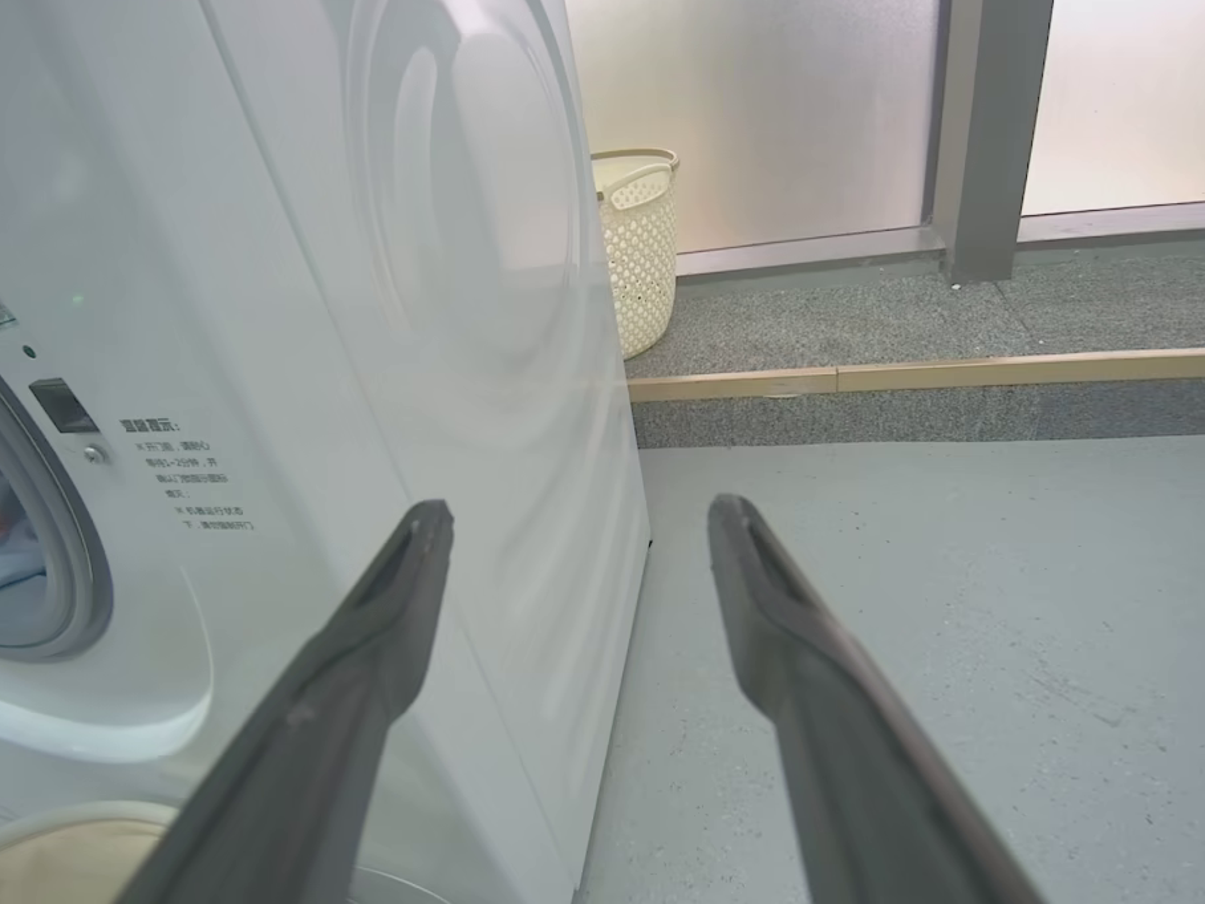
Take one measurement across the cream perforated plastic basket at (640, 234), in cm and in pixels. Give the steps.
Real span ≈ 25.6 cm
Edges: (634, 149), (648, 346)
Apparent span = sqrt((648 - 634)^2 + (346 - 149)^2) = 197 px
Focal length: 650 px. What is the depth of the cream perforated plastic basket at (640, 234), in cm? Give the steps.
Distance = focal length * real span / apparent span = 650 * 25.6 / 197 = 84.5 cm
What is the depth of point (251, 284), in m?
0.191
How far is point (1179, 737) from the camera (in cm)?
49.1
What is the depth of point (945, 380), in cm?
78.5
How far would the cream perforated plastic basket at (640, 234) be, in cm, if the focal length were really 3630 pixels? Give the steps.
Distance = focal length * real span / apparent span = 3630 * 25.6 / 197 = 471.7 cm
